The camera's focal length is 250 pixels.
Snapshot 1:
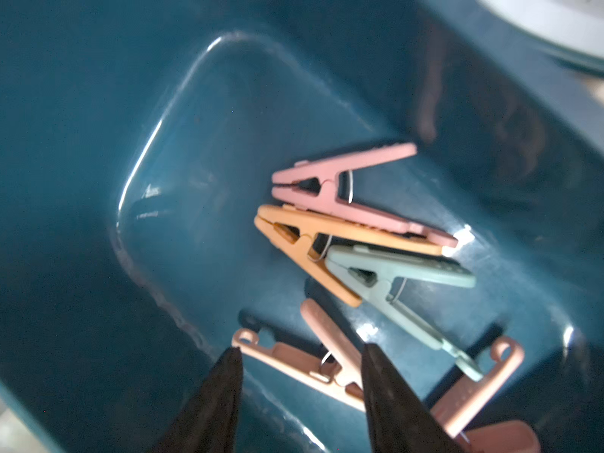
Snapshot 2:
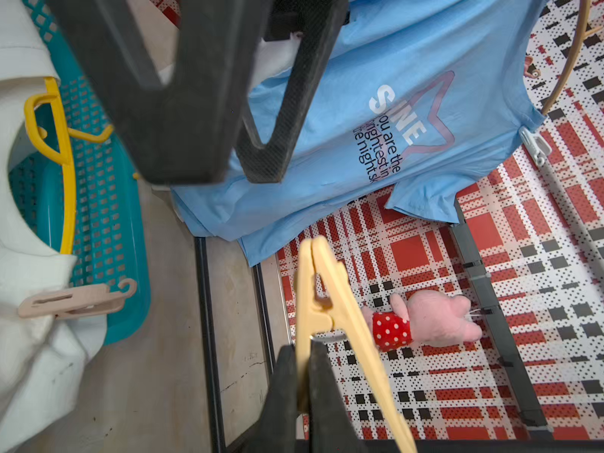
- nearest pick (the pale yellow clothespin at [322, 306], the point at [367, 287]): the pale yellow clothespin at [322, 306]
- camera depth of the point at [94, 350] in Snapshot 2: 20.8 cm
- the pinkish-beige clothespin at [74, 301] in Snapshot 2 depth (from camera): 17.5 cm
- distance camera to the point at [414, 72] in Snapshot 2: 31.7 cm
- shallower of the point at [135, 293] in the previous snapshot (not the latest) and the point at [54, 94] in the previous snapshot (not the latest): the point at [54, 94] in the previous snapshot (not the latest)
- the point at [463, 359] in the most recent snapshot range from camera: 51.9 cm
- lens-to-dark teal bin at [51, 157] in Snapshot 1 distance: 10.1 cm
